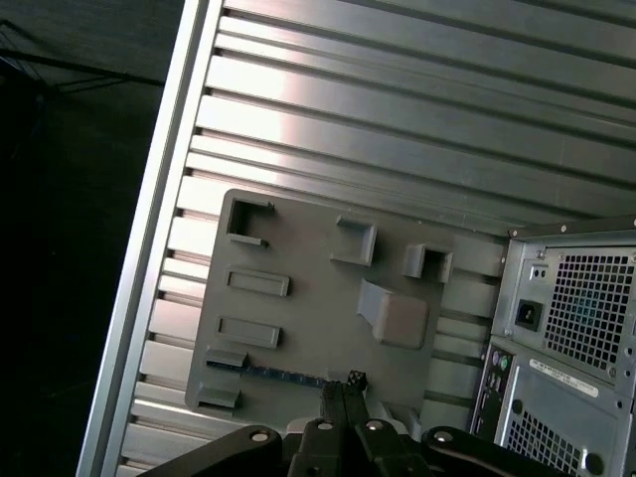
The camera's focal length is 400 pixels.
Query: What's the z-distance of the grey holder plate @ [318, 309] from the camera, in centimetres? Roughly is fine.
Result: 36 centimetres
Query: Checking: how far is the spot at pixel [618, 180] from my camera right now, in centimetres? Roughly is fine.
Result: 38 centimetres
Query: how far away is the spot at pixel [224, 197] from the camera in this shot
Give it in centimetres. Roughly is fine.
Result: 37 centimetres
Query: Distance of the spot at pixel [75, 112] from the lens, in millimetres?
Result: 1186 millimetres
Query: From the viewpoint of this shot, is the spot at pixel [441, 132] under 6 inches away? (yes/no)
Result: no
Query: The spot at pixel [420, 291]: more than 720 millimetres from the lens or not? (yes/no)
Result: no
